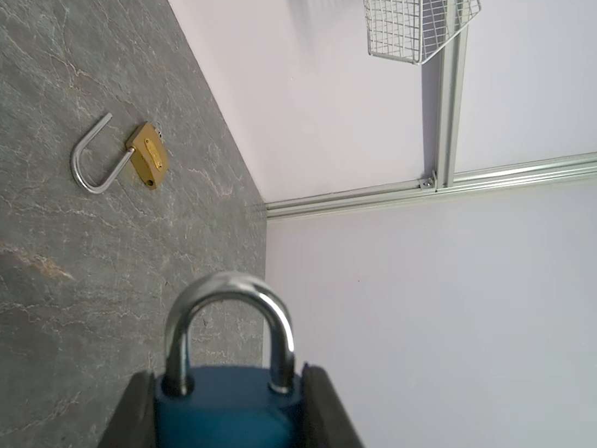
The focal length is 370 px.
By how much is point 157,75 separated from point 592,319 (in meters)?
0.784

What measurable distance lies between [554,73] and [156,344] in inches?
28.59

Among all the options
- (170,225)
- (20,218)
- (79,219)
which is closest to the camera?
(20,218)

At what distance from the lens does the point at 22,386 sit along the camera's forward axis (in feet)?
0.708

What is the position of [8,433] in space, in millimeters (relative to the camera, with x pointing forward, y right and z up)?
(205, -177, -121)

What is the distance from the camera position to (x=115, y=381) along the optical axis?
305mm

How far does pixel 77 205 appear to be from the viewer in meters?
0.274

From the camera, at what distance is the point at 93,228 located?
0.960 ft

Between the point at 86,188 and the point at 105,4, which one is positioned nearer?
the point at 86,188

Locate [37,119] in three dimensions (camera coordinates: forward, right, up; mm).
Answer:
(239, -197, 73)

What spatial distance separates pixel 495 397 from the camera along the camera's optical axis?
0.704 m

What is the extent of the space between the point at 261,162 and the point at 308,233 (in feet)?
0.658

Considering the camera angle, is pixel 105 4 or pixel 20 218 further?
pixel 105 4

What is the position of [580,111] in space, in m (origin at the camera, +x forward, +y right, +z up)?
(0.753, 0.481, 0.192)

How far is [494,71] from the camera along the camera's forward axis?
0.667 m

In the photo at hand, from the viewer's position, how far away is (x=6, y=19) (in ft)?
0.711

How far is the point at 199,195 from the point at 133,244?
17.9 centimetres

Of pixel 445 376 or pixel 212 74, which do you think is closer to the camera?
pixel 212 74

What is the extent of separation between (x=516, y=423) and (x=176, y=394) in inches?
29.00

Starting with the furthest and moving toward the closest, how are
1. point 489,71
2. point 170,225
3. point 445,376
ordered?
point 445,376 → point 489,71 → point 170,225

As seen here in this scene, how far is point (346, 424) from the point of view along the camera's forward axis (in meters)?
0.083

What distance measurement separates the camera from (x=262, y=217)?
2.804 ft

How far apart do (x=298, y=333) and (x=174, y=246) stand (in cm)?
42.7
